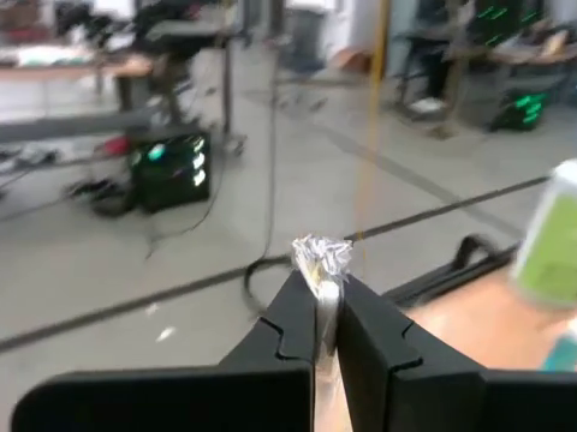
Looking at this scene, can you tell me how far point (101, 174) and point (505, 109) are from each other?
4161mm

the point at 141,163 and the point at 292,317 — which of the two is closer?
the point at 292,317

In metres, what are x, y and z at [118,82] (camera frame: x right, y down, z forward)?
(-1.052, -0.830, 2.408)

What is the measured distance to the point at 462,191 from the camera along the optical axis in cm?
299.9

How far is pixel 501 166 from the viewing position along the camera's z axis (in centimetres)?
350.6

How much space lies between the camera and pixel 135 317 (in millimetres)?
1668

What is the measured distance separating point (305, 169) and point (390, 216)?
0.869m

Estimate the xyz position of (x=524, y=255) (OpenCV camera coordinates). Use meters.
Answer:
(0.378, 0.062, 0.618)

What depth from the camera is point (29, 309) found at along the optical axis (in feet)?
5.488

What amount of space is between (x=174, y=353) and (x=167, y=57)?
210.6 cm

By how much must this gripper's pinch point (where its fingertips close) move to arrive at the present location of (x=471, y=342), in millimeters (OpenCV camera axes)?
(246, 157, 430)

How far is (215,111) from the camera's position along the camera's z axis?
12.211ft

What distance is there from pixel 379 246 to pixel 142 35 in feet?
6.767

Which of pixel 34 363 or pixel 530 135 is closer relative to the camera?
pixel 34 363

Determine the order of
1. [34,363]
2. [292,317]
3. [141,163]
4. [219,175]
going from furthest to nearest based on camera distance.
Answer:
[219,175], [141,163], [34,363], [292,317]

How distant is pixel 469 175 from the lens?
128.72 inches

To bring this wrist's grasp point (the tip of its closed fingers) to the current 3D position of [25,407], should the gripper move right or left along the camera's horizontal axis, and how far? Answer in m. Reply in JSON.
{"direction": "left", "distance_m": 0.035}

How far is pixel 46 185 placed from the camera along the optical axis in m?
2.634

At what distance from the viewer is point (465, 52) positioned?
4114mm

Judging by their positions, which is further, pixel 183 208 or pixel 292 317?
pixel 183 208

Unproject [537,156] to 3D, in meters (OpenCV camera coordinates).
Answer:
(2.441, -0.582, 3.782)

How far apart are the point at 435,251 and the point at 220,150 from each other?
200.1 centimetres

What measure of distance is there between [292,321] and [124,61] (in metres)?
2.518

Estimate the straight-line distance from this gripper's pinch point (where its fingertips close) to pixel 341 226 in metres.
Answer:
2.354

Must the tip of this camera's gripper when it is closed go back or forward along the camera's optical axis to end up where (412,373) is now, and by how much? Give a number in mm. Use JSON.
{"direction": "back", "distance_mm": 53}

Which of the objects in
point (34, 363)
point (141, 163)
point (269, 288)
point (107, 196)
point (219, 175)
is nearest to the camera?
point (34, 363)

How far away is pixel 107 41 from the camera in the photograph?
243.5 centimetres
